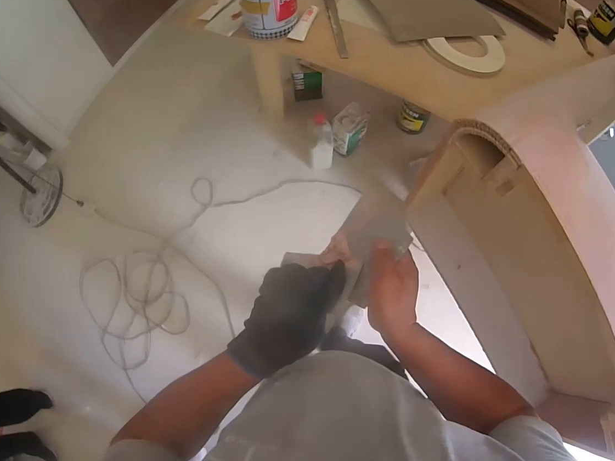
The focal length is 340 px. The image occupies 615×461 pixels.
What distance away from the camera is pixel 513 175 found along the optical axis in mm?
326

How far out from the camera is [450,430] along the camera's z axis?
0.244 metres

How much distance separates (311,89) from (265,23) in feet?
2.564

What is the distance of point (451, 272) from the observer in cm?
65.2

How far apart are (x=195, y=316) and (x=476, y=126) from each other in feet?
4.406

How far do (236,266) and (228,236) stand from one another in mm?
140

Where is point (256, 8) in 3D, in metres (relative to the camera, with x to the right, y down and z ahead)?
(-0.141, -0.588, 0.741)

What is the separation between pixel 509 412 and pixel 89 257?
179.2cm

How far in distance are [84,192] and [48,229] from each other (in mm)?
337

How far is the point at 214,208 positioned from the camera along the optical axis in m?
1.515

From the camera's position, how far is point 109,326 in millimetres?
1371

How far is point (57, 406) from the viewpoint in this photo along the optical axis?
1.216m

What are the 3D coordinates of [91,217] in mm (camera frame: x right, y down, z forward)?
(-1145, -85, 1518)

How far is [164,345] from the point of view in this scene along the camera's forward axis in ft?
4.417

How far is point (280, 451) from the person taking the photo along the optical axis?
246mm

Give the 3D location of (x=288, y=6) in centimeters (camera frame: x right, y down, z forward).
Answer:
(-5.9, -60.4, 76.0)

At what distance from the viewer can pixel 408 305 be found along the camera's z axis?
38.5cm
